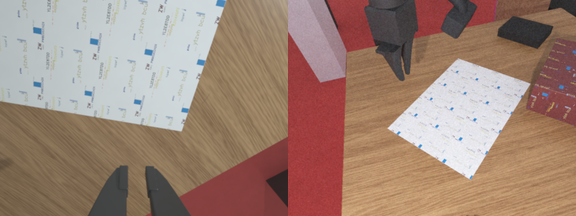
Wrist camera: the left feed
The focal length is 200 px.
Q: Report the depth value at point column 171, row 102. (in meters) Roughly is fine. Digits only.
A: 0.25
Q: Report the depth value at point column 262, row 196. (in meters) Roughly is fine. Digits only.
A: 1.45
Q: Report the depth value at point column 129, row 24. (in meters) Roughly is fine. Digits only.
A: 0.21
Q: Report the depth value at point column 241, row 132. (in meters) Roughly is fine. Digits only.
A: 0.28
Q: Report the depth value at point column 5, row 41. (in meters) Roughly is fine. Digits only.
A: 0.21
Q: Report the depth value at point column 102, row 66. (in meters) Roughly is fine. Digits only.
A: 0.23
